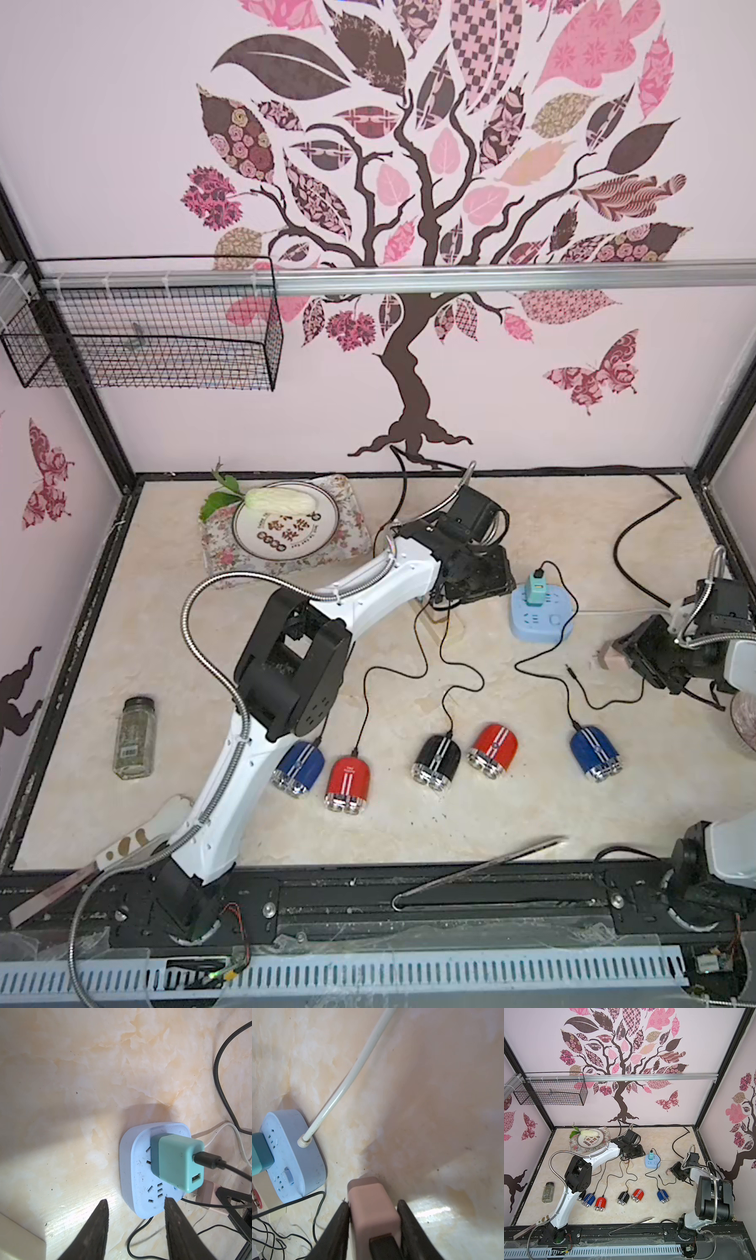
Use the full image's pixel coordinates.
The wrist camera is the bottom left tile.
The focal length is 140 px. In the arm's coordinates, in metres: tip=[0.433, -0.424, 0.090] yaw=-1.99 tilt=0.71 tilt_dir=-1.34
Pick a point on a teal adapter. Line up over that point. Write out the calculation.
Teal adapter: at (178, 1161)
Spot straight below the gripper: (98, 1175)
Gap right in the picture ≈ 0.045 m
Gap up in the picture ≈ 0.023 m
Picture right, in the arm's axes = (cos(yaw), sin(yaw)) = (cos(-1.99), sin(-1.99)) = (-0.407, -0.913)
Picture up, in the arm's axes = (-sin(yaw), cos(yaw)) = (0.913, -0.407)
Move = gap right * picture right + gap up * picture up = 0.045 * (-0.407, -0.913) + 0.023 * (0.913, -0.407) = (0.003, -0.050) m
New position = tip + move = (0.433, -0.424) + (0.003, -0.050) = (0.436, -0.474) m
Distance to move = sqrt(0.003^2 + (-0.050)^2) = 0.050 m
Lined up before the move (within 0.02 m)? 0.050 >= 0.02, so no
